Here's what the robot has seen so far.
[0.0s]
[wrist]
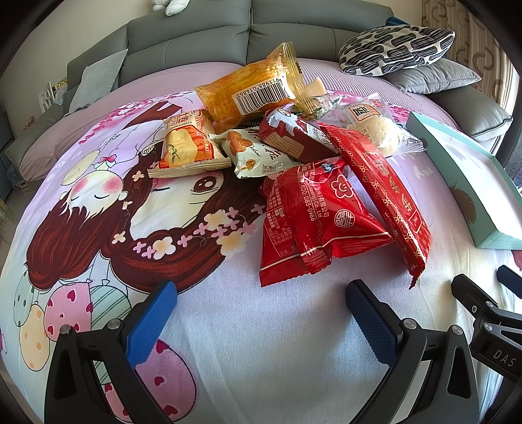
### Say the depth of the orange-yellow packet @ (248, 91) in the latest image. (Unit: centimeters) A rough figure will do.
14

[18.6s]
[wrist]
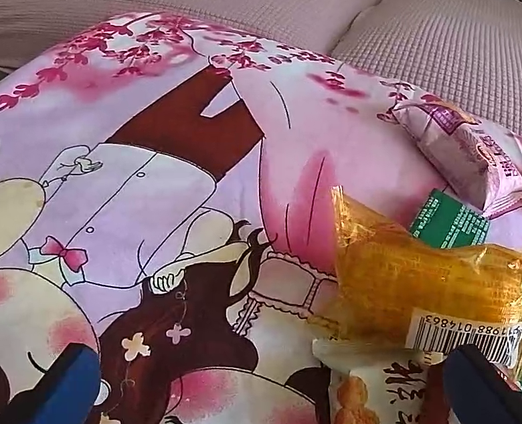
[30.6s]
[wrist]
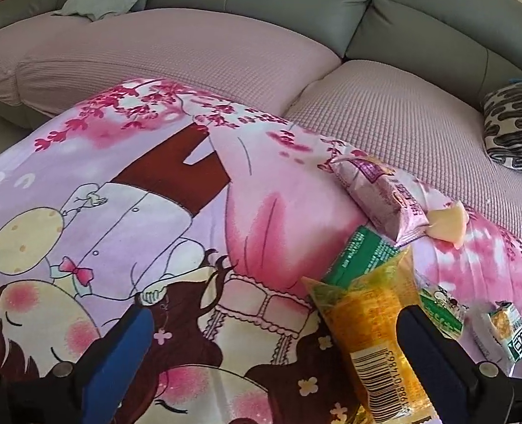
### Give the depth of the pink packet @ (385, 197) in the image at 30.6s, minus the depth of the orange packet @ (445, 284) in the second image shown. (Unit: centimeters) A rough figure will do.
10

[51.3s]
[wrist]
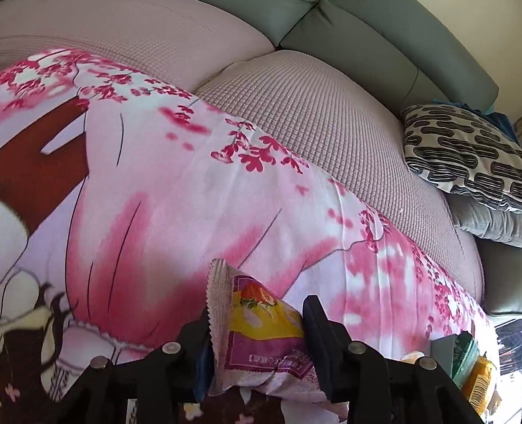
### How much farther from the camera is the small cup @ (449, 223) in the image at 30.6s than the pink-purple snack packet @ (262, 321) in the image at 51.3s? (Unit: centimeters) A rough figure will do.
15

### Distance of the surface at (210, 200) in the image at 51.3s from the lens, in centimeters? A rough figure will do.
16

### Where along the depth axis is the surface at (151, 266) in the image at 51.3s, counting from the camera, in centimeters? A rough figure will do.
12

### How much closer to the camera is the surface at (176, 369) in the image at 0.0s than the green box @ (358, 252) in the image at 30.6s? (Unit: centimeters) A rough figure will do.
12

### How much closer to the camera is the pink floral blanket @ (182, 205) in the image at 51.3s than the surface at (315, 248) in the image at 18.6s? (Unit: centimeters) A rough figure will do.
6

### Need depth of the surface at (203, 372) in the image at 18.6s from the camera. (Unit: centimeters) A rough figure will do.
17

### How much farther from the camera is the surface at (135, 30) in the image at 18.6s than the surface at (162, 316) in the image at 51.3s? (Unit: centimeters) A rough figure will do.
24

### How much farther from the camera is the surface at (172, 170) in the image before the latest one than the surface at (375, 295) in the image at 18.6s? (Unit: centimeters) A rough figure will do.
9

